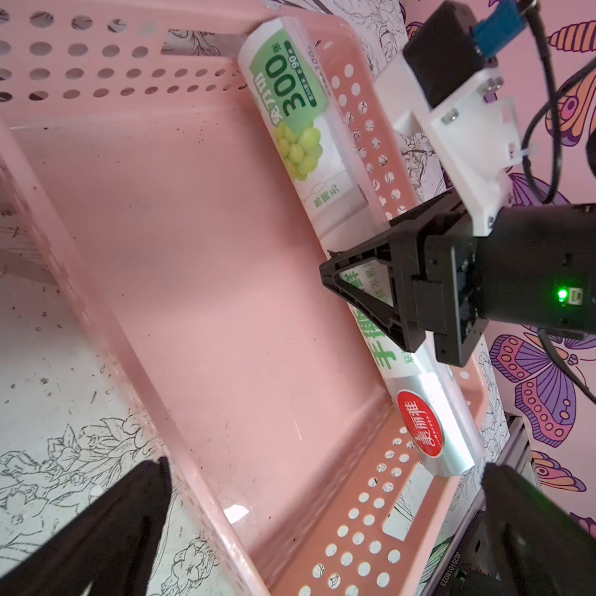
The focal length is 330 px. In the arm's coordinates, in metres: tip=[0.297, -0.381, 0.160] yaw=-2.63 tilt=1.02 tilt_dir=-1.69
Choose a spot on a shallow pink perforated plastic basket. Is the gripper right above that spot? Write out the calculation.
Shallow pink perforated plastic basket: at (122, 135)
Where the gripper would land: (156, 440)
Offset right in the image ≈ -0.045 m
Offset up in the image ≈ 0.169 m
Image right, in the arm's axes = (cos(yaw), sin(yaw)) = (cos(-2.63), sin(-2.63)) = (-0.872, -0.490)
Image up, in the arm's axes = (-sin(yaw), cos(yaw)) = (0.490, -0.872)
Move = offset right · image right + offset up · image up = -0.045 · (-0.872, -0.490) + 0.169 · (0.490, -0.872) = (0.122, -0.125) m
New position = tip + move = (0.297, -0.381) + (0.122, -0.125) = (0.419, -0.506) m
Distance to move = √(0.122² + (-0.125)²) = 0.175 m
Lined up (within 0.02 m)? 0.175 ≥ 0.02, so no
